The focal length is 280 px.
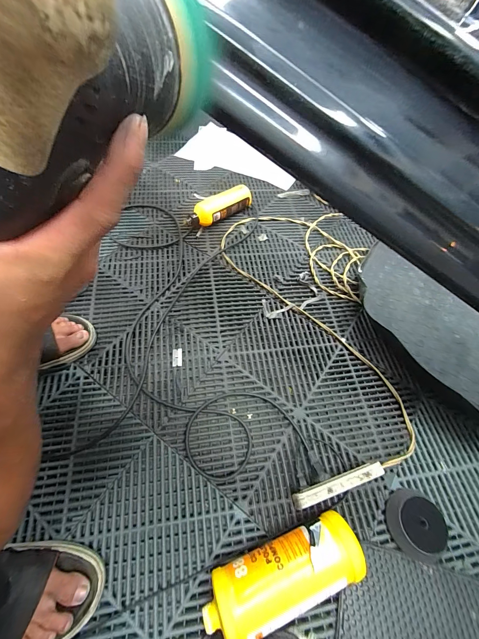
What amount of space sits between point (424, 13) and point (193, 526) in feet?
1.990

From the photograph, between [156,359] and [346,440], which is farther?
[156,359]

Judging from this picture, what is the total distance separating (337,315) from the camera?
0.665 m

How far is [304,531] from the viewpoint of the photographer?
398 millimetres

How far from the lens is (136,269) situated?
69.1cm

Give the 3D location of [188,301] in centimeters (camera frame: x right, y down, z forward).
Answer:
(-12.1, -4.4, 66.0)

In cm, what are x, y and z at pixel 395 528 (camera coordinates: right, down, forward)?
(24.8, 33.0, 44.0)

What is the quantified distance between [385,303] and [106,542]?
0.714m

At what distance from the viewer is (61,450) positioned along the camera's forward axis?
479 millimetres

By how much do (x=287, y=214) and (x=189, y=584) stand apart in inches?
33.21

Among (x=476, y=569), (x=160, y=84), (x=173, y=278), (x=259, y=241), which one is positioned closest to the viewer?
(x=160, y=84)

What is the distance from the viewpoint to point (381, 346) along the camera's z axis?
625mm

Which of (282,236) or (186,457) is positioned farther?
(282,236)

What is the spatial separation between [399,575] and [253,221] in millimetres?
788

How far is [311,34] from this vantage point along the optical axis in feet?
0.558

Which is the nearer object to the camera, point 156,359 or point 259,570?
point 259,570

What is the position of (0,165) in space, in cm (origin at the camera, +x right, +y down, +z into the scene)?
(-8.7, -5.6, 10.1)

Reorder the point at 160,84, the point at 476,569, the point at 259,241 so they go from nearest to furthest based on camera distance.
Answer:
the point at 160,84, the point at 476,569, the point at 259,241

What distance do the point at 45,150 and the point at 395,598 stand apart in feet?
2.034

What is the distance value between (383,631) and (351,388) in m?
0.345

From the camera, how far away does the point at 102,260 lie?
0.692 m

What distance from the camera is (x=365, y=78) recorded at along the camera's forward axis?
0.569 feet

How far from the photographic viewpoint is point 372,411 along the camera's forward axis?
554 millimetres
